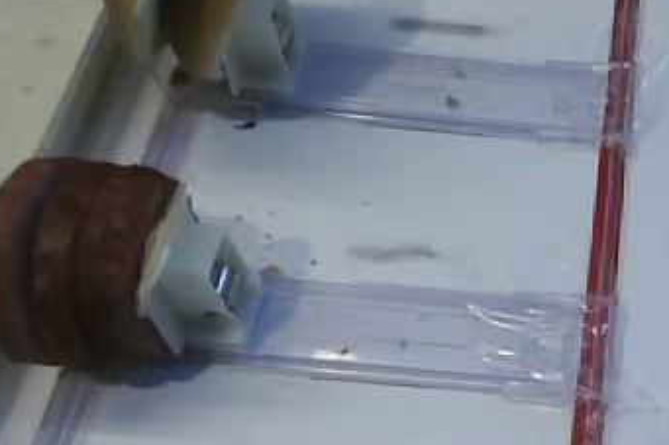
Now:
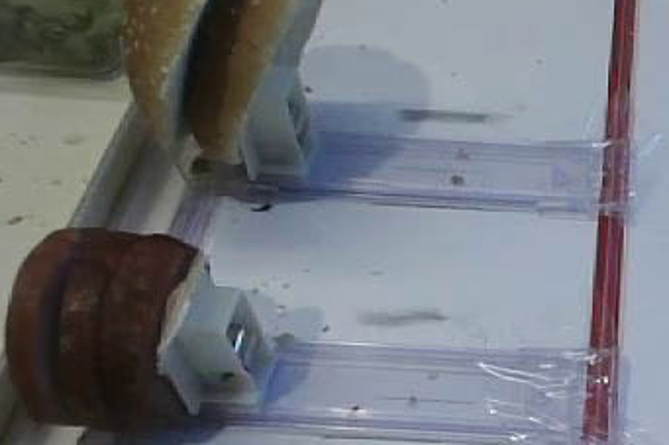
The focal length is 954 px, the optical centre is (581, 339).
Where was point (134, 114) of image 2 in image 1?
[107, 24]
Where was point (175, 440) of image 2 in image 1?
[159, 377]
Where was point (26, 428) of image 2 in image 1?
[3, 362]
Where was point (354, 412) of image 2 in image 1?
[343, 355]
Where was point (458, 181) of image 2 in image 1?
[452, 103]
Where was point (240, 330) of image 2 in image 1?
[223, 268]
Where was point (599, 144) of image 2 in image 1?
[603, 66]
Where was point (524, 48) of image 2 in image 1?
out of view
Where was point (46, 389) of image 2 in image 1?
[21, 329]
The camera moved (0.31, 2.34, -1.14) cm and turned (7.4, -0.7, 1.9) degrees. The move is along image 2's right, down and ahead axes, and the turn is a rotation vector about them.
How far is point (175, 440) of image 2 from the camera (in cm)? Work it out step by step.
Same point in image 1: (159, 377)
Lens distortion: small
Without the rotation = (159, 377) rotated by (-7.4, 0.7, -1.9) degrees = (170, 515)
Disparity in y = 515 − 440 = 75 px
Pixels from centre = 515 − 339 = 176 px
Depth = (focal length × move down − pixels from centre × move ahead) / disparity = (954 × 2.34 − 176 × (-1.14)) / 75 = (2232.36 − (-200.64)) / 75 = 2433 / 75 = 32.4 cm
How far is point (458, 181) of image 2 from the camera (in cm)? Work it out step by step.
Same point in image 1: (452, 103)
Lens distortion: small
Without the rotation = (452, 103) rotated by (-7.4, 0.7, -1.9) degrees = (461, 235)
Disparity in y = 235 − 181 = 54 px
Pixels from centre = 235 − 339 = -104 px
Depth = (focal length × move down − pixels from centre × move ahead) / disparity = (954 × 2.34 − (-104) × (-1.14)) / 54 = (2232.36 − 118.56) / 54 = 2113.8 / 54 = 39.1 cm
